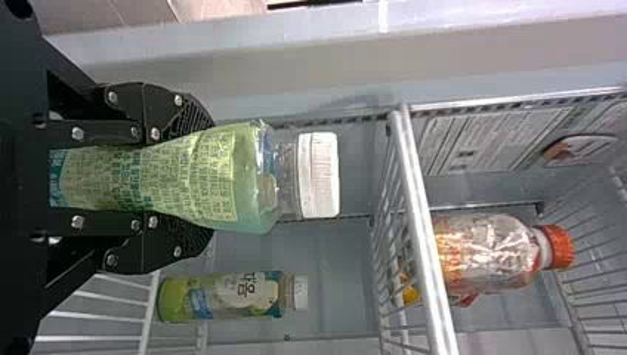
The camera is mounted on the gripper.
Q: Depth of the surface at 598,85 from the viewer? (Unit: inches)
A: ~11.2 in
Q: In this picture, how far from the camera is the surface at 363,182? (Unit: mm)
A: ~440 mm
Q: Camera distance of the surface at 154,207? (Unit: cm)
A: ~13.9 cm
